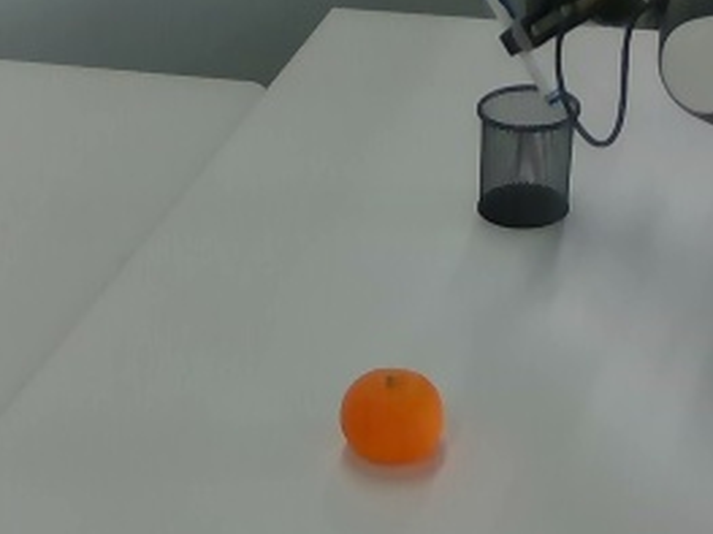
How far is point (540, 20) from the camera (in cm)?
133.6
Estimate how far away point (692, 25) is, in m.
1.137
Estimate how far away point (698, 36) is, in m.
1.133
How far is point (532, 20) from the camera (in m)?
1.335
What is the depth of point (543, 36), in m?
1.337
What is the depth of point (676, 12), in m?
1.154
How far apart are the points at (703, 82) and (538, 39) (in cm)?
22.5
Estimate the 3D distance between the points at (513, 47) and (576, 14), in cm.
10.3
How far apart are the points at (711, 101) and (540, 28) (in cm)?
22.9
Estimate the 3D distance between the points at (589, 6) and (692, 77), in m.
0.195
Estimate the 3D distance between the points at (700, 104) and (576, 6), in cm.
20.8
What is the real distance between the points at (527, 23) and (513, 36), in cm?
8.2
